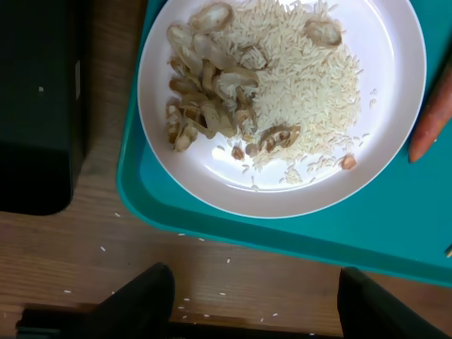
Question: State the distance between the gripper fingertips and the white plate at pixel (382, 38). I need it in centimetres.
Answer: 17.5 centimetres in a straight line.

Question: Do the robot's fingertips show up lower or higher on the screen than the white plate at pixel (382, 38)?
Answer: In the picture, the robot's fingertips appear lower than the white plate at pixel (382, 38).

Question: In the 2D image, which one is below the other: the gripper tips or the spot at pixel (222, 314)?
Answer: The spot at pixel (222, 314) appears below the gripper tips in the 2D image.

